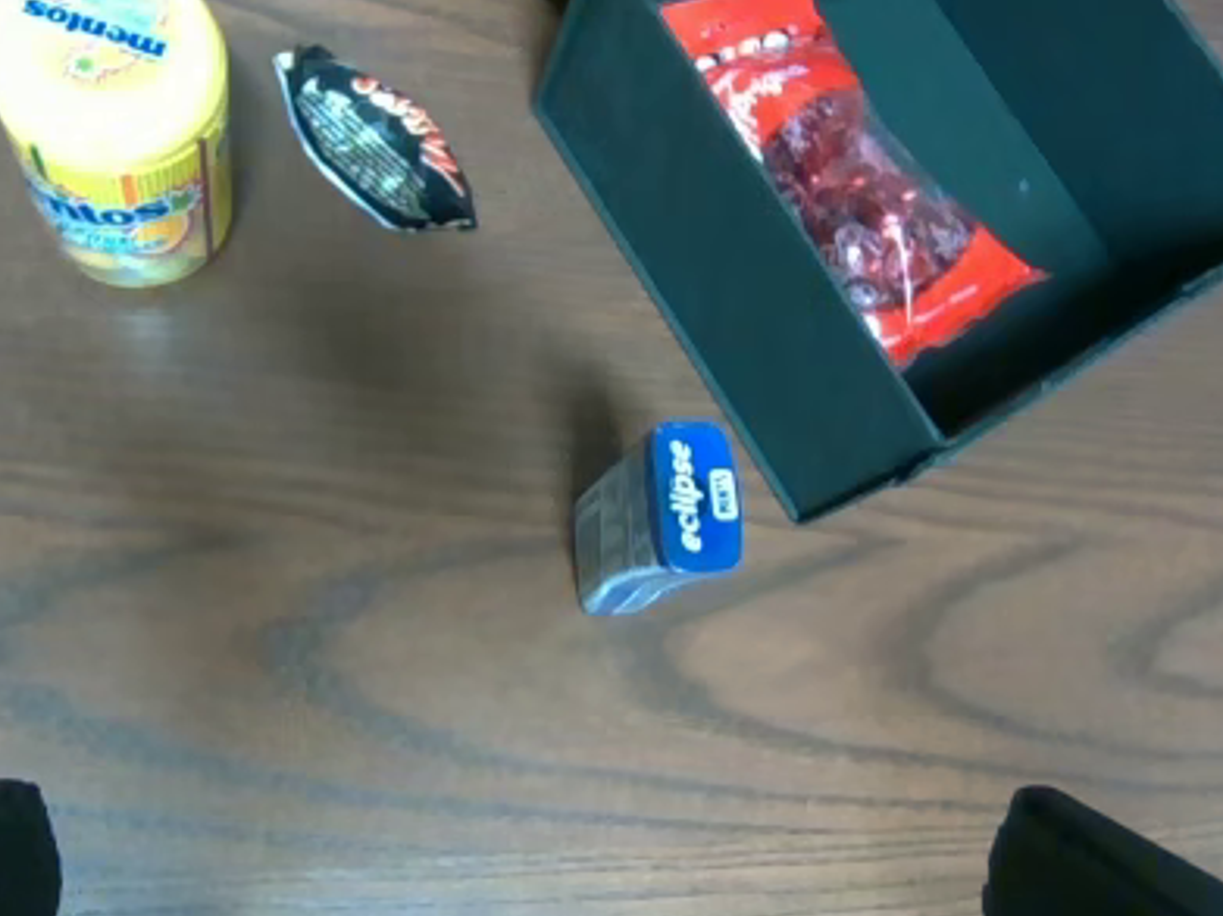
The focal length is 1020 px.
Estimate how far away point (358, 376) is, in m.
0.326
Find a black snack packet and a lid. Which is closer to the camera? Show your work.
Black snack packet: pixel (370, 135), depth: about 33.2 cm
Lid: pixel (101, 39), depth: about 23.6 cm
Depths: 23.6 < 33.2
Answer: lid
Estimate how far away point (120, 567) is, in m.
0.293
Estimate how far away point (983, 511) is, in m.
0.369
